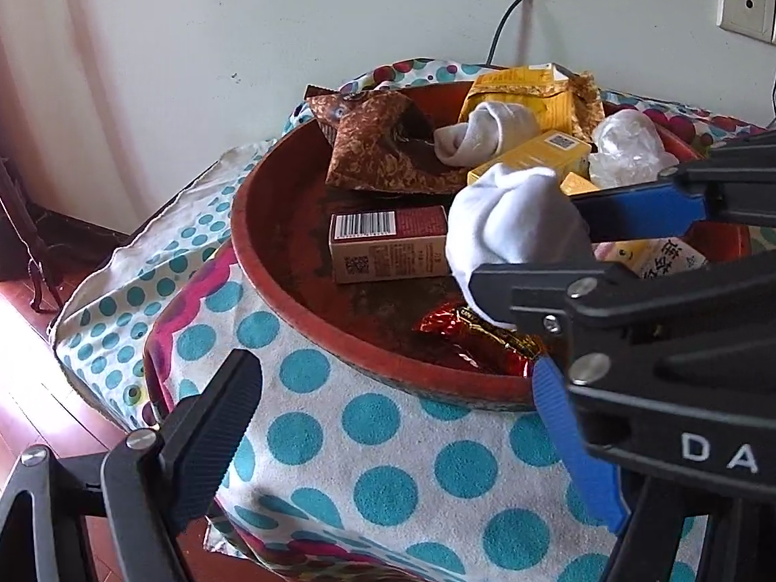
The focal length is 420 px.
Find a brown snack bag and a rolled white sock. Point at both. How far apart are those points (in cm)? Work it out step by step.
Brown snack bag: at (377, 144), depth ~ 24.0 cm
Rolled white sock: at (505, 222), depth ~ 12.1 cm
Offset in the image plane ~ 6.7 cm
Depth offset = 24.0 - 12.1 = 11.9 cm
Total distance = sqrt(offset in the image plane**2 + depth offset**2) = sqrt(6.7**2 + 11.9**2) = 13.7 cm
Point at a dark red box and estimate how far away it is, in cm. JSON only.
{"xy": [390, 242], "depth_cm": 21.3}
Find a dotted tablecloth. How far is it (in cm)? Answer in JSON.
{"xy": [404, 455], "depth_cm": 15.1}
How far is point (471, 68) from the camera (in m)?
0.459
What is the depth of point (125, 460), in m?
0.062
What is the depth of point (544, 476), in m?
0.137
